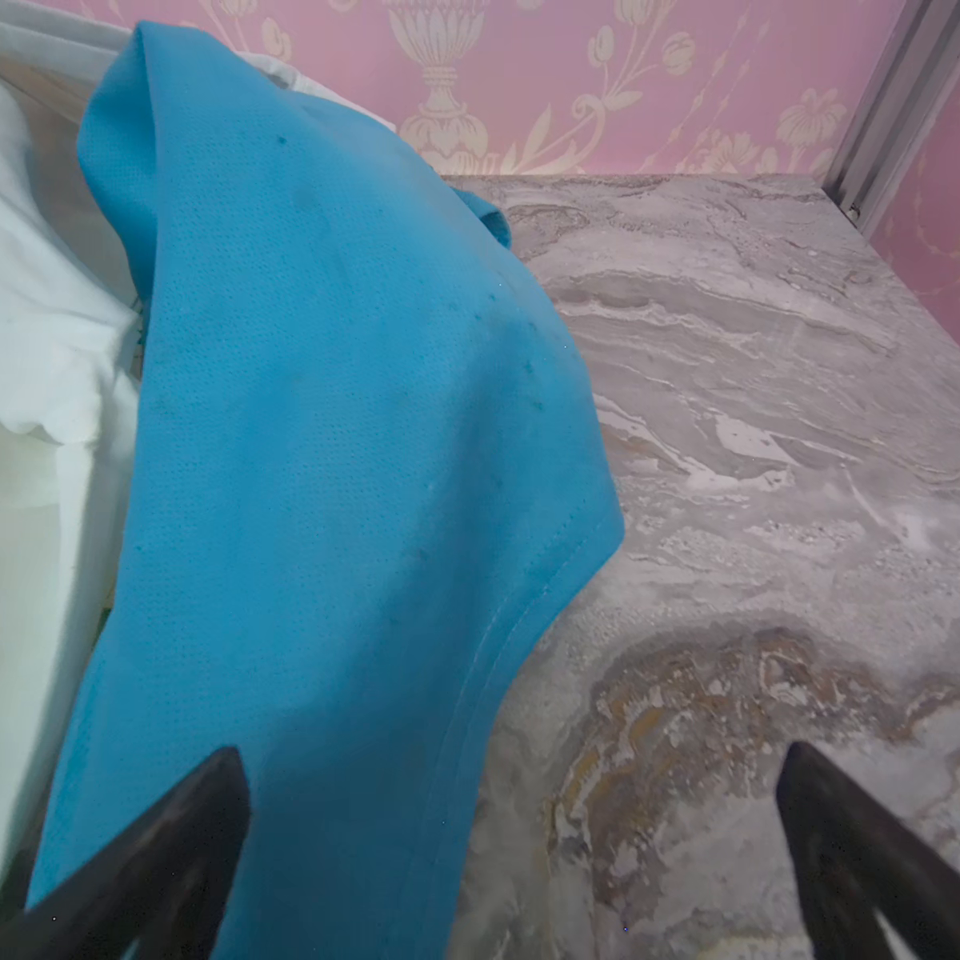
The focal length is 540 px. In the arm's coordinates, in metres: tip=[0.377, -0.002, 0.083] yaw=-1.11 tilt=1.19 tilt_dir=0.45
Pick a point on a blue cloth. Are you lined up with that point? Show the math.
Blue cloth: pixel (373, 522)
Spot straight below the gripper: (495, 849)
Gap right in the picture ≈ -0.029 m
Gap up in the picture ≈ 0.049 m
Picture right, in the arm's axes = (cos(yaw), sin(yaw)) = (cos(-1.11), sin(-1.11)) = (0.445, -0.896)
Picture up, in the arm's axes = (-sin(yaw), cos(yaw)) = (0.896, 0.445)
Move = gap right × picture right + gap up × picture up = -0.029 × (0.445, -0.896) + 0.049 × (0.896, 0.445) = (0.031, 0.048) m
New position = tip + move = (0.377, -0.002) + (0.031, 0.048) = (0.408, 0.046) m
Length of the move = √(0.031² + 0.048²) = 0.057 m
Lined up (within 0.02 m)? 0.057 ≥ 0.02, so no
